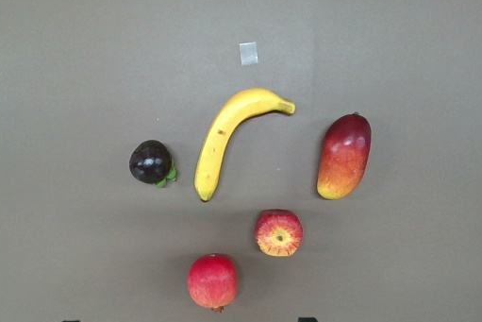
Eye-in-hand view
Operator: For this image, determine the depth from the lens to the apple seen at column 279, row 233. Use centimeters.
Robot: 50.3 centimeters
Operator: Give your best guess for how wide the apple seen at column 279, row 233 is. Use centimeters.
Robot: 6.6 centimeters
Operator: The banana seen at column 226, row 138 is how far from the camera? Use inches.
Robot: 20.2 inches
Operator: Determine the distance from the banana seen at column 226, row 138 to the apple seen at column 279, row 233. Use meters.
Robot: 0.151 meters
